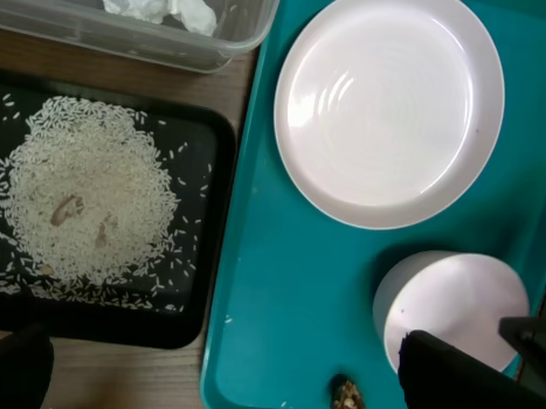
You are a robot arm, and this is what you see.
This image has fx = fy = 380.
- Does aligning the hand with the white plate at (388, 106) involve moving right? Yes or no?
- yes
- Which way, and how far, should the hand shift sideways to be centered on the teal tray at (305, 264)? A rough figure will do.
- Around 7cm right.
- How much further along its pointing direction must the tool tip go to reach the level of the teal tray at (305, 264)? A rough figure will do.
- 21cm in the pointing direction.
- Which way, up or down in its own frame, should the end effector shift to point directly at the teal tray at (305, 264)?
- Go down.
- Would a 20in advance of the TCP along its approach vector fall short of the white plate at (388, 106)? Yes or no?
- no
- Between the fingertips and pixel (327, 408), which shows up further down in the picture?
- Pixel (327, 408) is further down in the picture.
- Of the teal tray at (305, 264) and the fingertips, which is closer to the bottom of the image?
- The fingertips are nearer the bottom of the image than the teal tray at (305, 264).
